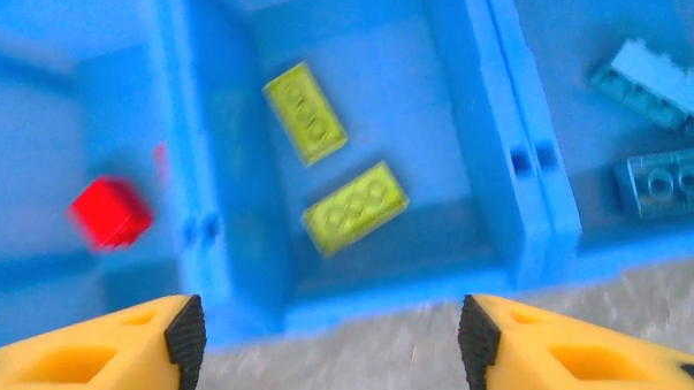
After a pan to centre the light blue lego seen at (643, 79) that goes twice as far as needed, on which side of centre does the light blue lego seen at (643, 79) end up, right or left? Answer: Left
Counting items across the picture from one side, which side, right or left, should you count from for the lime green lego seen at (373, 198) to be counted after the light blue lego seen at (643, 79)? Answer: Right
